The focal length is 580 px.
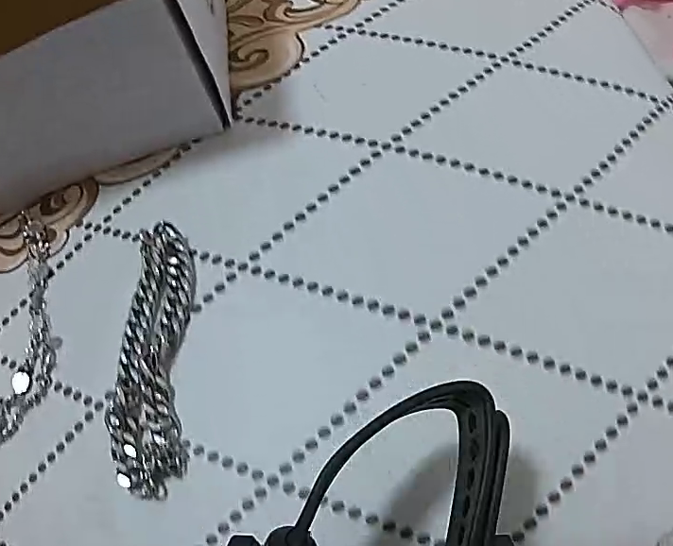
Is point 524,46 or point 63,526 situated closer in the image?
point 63,526

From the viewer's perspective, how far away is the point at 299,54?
22.5cm

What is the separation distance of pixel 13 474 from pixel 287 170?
137 mm

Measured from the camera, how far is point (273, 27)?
0.24m

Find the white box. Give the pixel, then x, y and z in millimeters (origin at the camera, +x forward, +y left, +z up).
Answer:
(43, 99), at (175, 98, 63)

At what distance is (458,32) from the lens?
21.8 cm

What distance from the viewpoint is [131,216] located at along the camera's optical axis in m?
0.20

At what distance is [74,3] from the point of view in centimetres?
25.3

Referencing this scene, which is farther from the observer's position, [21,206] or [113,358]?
[21,206]

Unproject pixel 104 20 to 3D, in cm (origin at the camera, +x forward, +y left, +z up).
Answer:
(15.6, 6.9, 8.0)

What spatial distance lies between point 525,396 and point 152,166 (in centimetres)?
15.3

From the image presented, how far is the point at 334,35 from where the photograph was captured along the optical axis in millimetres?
227

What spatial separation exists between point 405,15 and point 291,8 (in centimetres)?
5.0

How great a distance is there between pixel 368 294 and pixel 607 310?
7.0cm

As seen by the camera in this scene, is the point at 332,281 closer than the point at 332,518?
No

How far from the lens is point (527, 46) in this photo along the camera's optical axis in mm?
210

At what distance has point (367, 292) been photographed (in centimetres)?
17.1

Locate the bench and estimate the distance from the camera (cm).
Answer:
[563, 231], 17.0 cm

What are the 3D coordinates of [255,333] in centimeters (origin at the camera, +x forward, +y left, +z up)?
(17.1, 2.4, -1.8)
